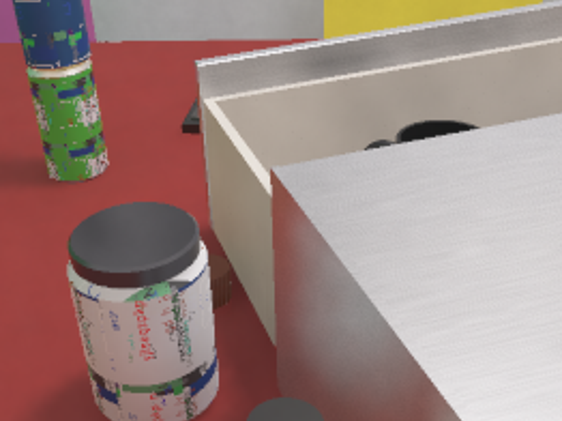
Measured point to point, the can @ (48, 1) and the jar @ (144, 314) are sixteen inches apart.
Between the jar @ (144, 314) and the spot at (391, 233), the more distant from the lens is the jar @ (144, 314).
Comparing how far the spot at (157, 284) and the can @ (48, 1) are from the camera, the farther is the can @ (48, 1).
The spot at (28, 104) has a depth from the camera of forty inches.
